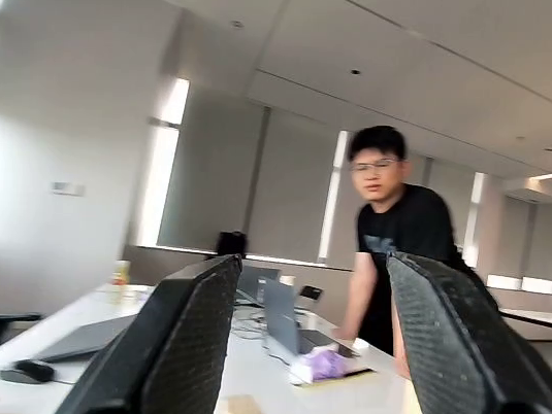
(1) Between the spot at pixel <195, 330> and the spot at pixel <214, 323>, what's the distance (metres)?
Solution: 0.010 metres
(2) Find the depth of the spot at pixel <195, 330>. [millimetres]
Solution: 68 millimetres
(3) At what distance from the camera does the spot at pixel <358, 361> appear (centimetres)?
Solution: 95.2 centimetres
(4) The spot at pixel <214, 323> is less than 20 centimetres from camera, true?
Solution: Yes
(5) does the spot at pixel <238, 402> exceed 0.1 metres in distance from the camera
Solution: Yes
